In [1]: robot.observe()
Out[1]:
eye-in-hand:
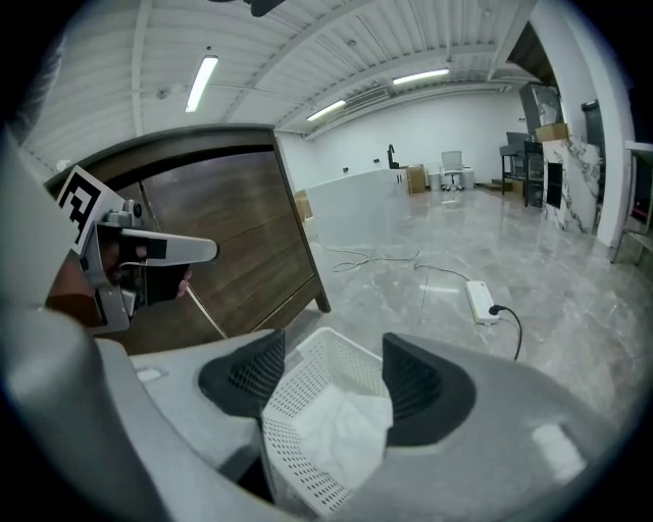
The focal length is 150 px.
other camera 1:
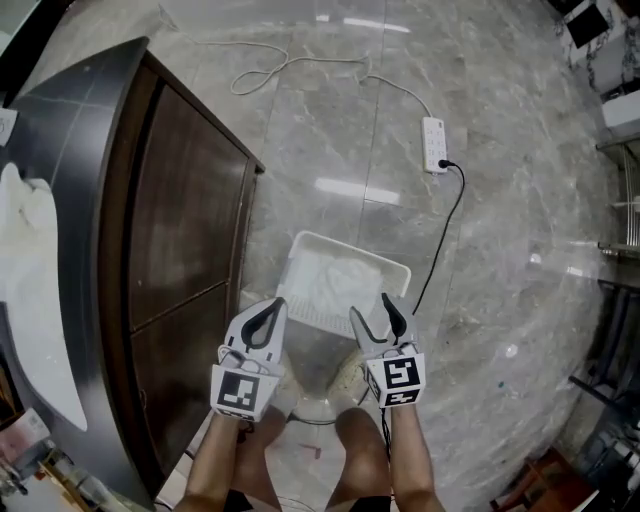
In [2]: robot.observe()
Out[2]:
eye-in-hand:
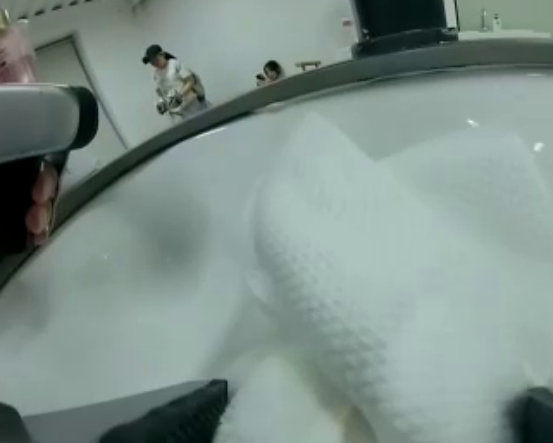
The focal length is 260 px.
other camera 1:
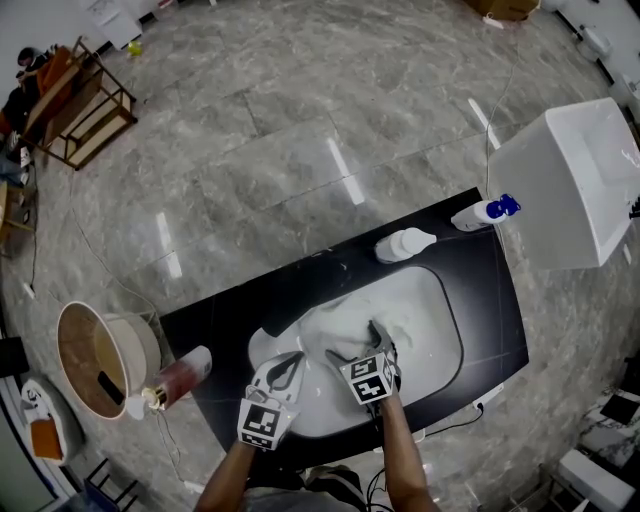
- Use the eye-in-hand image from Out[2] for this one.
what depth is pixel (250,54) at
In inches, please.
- 127 inches
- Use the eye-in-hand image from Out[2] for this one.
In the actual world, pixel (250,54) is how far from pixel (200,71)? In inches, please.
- 34 inches
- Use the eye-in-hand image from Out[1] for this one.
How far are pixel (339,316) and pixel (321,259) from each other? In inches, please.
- 26 inches
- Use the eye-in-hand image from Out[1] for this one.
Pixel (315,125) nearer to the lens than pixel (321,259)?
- no
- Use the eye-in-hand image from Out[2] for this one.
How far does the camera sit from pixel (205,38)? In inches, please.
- 133 inches
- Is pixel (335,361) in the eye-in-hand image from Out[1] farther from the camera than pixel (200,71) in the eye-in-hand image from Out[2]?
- no
